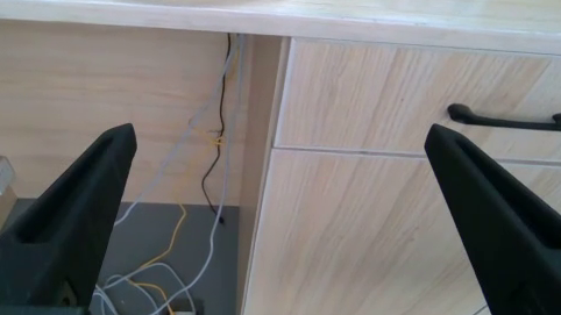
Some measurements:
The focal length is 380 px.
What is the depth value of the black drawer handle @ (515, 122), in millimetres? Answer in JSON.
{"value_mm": 384}

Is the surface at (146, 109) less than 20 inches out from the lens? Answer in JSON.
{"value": false}

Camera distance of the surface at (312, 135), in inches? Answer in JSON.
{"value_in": 16}

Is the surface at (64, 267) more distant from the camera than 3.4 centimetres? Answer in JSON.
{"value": true}

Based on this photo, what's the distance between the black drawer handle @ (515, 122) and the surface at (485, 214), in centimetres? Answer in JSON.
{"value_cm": 34}

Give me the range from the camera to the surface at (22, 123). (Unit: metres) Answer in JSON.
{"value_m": 1.00}

